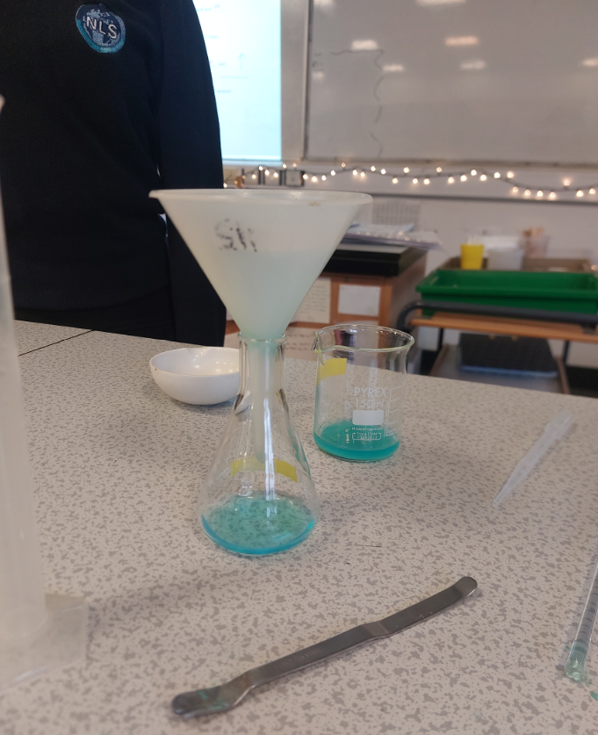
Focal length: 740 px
max dimension of the metal spatula	137 millimetres
closer to viewer the small white ceramic bowl vs the metal spatula	the metal spatula
the white plastic funnel near 261,245 to the metal spatula near 317,653 straight line	177 millimetres
